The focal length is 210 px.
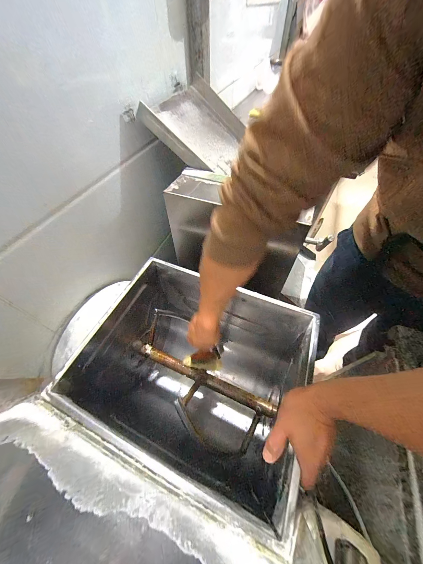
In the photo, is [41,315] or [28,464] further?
[41,315]

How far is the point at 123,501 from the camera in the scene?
0.229 m

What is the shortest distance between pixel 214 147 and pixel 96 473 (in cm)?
69.7

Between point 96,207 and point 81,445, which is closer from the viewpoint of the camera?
point 81,445

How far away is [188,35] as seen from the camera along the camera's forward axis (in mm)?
510

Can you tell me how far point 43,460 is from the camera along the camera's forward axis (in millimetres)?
243

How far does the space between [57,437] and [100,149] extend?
1072mm

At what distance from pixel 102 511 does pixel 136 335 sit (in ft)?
1.270

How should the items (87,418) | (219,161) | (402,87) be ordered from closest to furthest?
1. (402,87)
2. (87,418)
3. (219,161)

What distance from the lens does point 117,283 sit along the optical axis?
1.807 ft

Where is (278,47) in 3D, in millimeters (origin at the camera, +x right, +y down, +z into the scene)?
(454, -1579, 1383)

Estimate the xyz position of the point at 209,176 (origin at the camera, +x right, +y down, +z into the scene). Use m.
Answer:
(-0.005, -0.238, 0.462)

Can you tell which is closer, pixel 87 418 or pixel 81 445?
pixel 81 445

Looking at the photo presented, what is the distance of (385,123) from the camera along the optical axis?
0.162m

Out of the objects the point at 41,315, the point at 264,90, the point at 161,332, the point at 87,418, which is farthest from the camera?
the point at 264,90

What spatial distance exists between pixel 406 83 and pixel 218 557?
1.451ft

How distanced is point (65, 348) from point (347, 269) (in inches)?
26.86

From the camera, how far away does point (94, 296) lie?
19.72 inches

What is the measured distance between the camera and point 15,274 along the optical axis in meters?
0.373

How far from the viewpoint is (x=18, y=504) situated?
0.188 meters

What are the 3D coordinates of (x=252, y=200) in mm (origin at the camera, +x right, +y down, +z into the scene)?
(45, -89, 222)

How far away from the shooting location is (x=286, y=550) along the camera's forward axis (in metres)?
0.232

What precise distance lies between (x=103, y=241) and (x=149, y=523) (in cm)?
50.6
